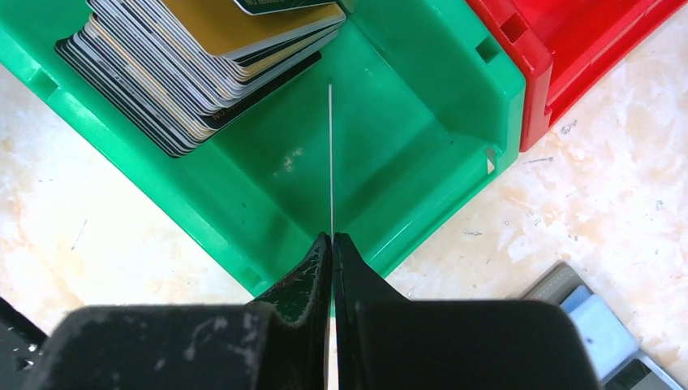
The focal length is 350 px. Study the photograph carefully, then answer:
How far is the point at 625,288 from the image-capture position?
220 millimetres

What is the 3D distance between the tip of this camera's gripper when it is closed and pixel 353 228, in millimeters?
39

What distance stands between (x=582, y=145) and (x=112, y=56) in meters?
0.23

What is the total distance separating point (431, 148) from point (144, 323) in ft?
0.57

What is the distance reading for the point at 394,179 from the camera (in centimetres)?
19.3

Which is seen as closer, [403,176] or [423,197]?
[423,197]

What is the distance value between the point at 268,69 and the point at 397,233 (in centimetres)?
8.3

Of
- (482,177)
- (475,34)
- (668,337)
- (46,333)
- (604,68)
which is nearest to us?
(475,34)

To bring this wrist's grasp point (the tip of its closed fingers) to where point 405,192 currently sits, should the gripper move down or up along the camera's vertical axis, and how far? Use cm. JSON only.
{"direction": "up", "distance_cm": 2.3}

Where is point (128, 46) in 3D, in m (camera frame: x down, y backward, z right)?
(-0.050, -0.115, -0.071)

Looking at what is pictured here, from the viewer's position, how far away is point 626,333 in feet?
0.68

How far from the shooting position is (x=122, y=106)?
121mm

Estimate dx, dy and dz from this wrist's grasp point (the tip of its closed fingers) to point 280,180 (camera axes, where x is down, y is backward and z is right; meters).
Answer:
(-0.030, -0.045, -0.031)

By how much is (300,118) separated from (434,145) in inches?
2.89

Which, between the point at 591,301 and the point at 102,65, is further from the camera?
the point at 591,301

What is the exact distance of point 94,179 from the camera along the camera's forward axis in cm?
19.1

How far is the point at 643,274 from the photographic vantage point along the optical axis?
219mm

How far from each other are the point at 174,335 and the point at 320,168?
0.539 feet

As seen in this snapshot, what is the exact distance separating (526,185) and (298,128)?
135mm

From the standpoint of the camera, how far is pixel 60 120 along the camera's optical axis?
18.5 cm

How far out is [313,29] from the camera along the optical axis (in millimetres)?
154

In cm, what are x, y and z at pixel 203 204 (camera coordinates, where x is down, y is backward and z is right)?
(0.3, -13.6, -5.5)

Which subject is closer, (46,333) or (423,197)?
(423,197)

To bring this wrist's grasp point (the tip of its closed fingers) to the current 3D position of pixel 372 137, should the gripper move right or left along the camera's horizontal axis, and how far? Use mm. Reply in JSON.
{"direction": "right", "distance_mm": 20}

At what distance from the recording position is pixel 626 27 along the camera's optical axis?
6.14 inches

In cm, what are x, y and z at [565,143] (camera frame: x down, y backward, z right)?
(-3.1, -20.2, 12.8)

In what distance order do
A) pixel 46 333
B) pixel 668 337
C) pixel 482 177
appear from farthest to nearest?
pixel 668 337, pixel 46 333, pixel 482 177
